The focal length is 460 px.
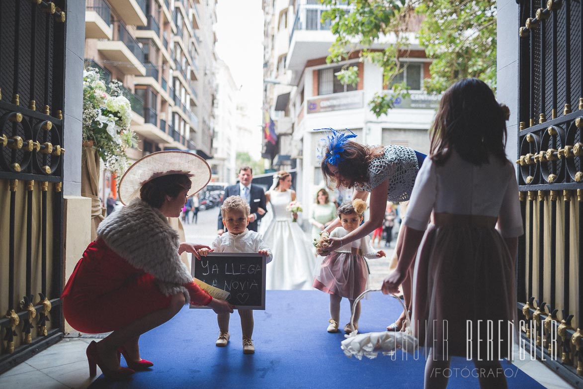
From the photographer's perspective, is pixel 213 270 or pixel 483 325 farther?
pixel 213 270

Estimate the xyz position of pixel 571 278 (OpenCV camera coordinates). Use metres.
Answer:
(2.07, 0.62, 3.44)

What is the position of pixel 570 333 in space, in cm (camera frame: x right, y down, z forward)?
(199, 99, 331)

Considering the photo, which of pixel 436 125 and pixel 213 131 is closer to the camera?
pixel 436 125

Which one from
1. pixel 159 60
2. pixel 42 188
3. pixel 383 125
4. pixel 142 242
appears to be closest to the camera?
pixel 142 242

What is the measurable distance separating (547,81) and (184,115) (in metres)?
39.7

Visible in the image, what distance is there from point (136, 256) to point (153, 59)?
28.9 meters

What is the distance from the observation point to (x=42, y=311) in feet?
13.1

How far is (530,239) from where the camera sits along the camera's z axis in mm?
4113

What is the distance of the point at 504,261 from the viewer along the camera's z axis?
2406mm

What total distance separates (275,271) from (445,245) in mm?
5562

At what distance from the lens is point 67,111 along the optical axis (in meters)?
4.49

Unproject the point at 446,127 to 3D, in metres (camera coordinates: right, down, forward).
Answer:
(0.80, -0.35, 2.41)

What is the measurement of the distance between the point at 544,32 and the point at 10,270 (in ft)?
15.4

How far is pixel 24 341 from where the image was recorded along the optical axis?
12.4 ft

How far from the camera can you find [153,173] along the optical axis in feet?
11.2

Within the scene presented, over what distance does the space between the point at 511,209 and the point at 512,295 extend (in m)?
0.45

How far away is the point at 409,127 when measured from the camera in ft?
66.9

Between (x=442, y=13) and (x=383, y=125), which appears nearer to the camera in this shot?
(x=442, y=13)

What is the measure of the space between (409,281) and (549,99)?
6.35 feet

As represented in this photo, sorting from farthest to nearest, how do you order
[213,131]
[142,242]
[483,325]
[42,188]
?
[213,131]
[42,188]
[142,242]
[483,325]

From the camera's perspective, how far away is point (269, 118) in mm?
48500

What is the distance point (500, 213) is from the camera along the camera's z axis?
2.50 m
